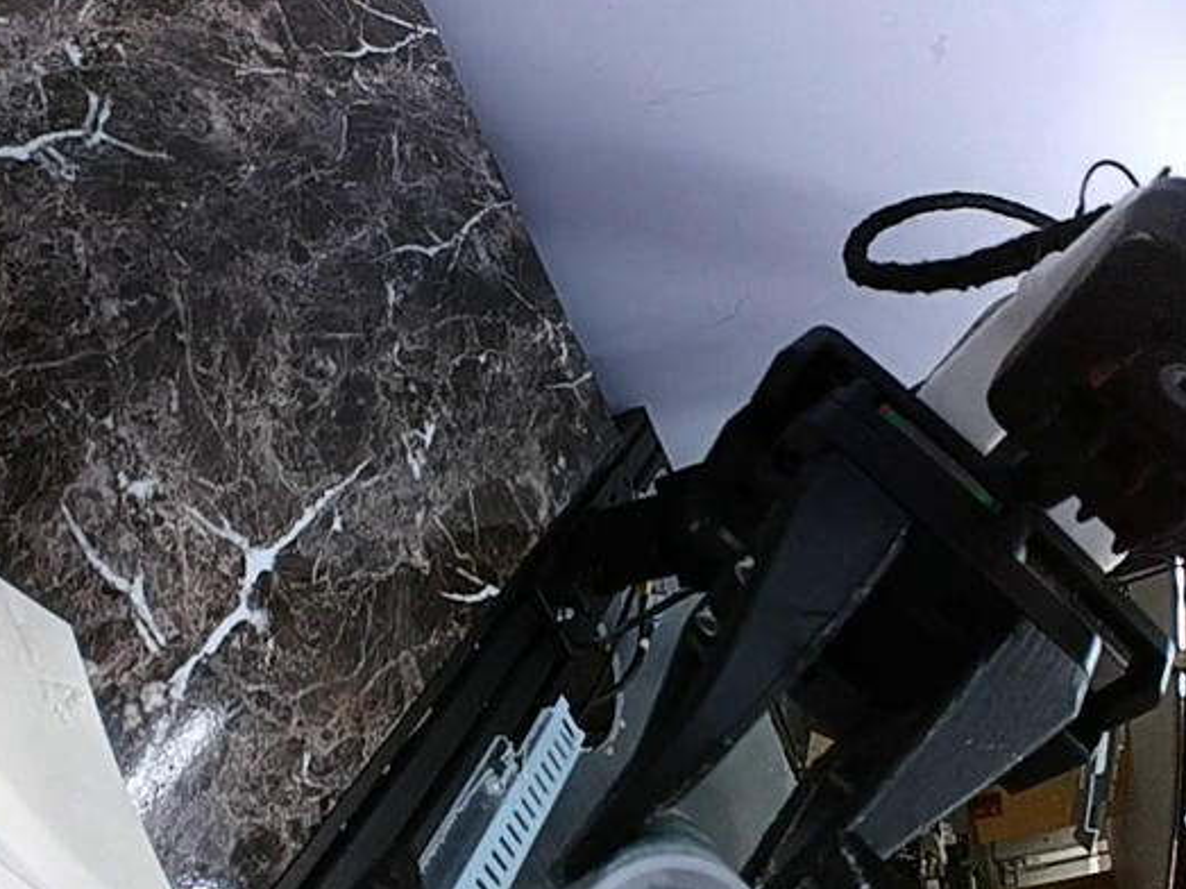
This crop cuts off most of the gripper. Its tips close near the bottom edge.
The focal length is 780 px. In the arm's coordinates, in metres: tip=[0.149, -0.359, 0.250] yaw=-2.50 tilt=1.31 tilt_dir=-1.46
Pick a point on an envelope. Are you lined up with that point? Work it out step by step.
Envelope: at (32, 883)
Where the gripper would land, going straight down: (624, 878)
Error right in the picture ~ 0.015 m (as if seen from straight overhead; perspective puts the point's pixel left of the landing spot)
Error up in the picture ~ -0.021 m
Picture right, in the arm's axes = (cos(yaw), sin(yaw)) = (cos(-2.50), sin(-2.50)) = (-0.801, -0.598)
Picture up, in the arm's axes = (-sin(yaw), cos(yaw)) = (0.598, -0.801)
Move = error right * picture right + error up * picture up = 0.015 * (-0.801, -0.598) + (-0.021) * (0.598, -0.801) = (-0.025, 0.008) m
Goal = tip + move = (0.149, -0.359) + (-0.025, 0.008) = (0.124, -0.351) m
Length of the move = sqrt((-0.025)**2 + 0.008**2) = 0.026 m
Lined up (within 0.02 m)? 0.026 >= 0.02, so no
